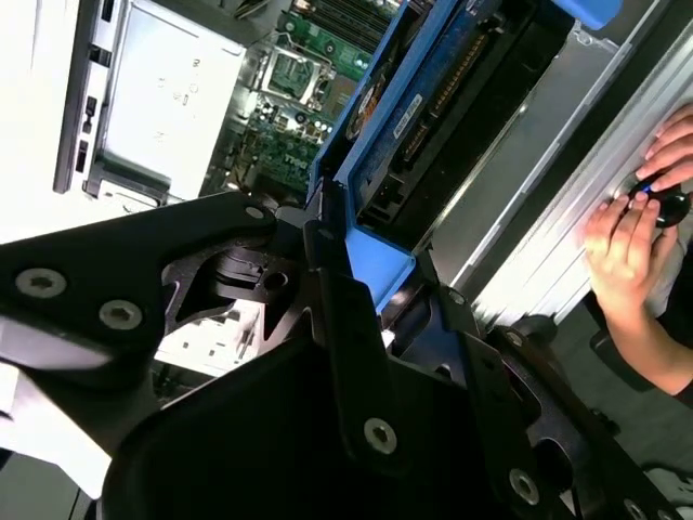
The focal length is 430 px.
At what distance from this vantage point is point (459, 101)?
0.121m

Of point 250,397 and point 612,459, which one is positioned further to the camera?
point 612,459

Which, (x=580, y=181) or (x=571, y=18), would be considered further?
(x=580, y=181)

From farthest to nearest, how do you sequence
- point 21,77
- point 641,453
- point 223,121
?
point 641,453, point 21,77, point 223,121

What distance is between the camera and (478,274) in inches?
14.92

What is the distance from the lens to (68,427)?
0.061 metres

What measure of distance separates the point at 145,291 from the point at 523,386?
0.304 ft

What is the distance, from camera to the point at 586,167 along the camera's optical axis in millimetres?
517

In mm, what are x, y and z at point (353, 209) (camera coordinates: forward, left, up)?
(143, -3, 16)

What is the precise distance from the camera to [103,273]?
71 millimetres

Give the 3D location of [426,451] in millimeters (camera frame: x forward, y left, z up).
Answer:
(73, -14, -33)

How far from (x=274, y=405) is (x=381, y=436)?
0.018m

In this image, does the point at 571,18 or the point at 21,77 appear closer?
the point at 571,18

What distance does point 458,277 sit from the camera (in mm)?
385

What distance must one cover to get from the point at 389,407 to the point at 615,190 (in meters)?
0.575

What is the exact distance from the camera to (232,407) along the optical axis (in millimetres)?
66

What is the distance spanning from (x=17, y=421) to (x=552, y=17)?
0.144 m

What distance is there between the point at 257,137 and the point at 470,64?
37.5 cm

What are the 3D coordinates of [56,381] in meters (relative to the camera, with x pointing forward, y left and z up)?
(0.063, 0.043, -0.018)

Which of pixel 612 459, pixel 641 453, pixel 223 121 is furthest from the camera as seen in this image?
pixel 641 453

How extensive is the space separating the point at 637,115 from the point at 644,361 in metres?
0.365

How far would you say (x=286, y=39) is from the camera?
0.413 metres

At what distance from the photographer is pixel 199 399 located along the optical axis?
0.065 m
